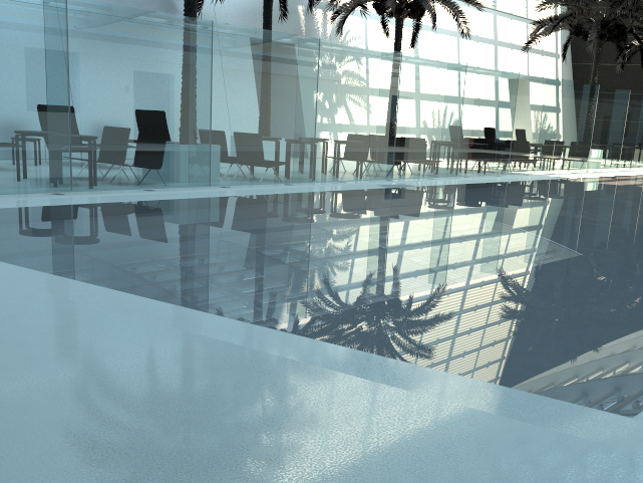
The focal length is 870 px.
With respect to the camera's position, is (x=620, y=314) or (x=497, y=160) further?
(x=497, y=160)

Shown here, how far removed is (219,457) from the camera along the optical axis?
132 inches

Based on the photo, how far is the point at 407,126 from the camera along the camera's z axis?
2003 cm

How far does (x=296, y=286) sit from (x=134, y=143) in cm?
758

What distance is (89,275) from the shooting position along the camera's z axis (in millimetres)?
7113

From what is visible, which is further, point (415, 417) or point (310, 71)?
point (310, 71)

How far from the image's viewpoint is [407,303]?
264 inches

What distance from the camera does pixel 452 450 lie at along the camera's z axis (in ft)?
11.6

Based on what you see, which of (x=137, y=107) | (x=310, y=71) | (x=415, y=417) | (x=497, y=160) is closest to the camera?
(x=415, y=417)

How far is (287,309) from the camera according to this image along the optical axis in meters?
6.26

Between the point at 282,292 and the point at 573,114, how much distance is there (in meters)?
22.1

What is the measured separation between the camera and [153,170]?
564 inches

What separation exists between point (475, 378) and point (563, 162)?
2343cm

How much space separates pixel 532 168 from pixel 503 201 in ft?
31.4

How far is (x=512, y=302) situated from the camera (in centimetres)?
697

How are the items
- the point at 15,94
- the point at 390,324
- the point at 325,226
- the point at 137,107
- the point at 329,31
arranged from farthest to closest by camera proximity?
the point at 329,31 > the point at 137,107 > the point at 15,94 > the point at 325,226 > the point at 390,324

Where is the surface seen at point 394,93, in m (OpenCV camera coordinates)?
(1.57, -3.10, 19.46)

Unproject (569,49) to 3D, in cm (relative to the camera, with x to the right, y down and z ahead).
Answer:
(1170, -889, 4310)

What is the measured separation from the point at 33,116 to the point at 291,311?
302 inches

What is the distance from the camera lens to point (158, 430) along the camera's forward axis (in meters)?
3.61

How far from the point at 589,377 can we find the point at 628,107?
91.2 ft

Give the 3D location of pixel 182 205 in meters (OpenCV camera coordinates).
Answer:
(-1.97, -0.49, 12.62)

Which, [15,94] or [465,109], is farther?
[465,109]
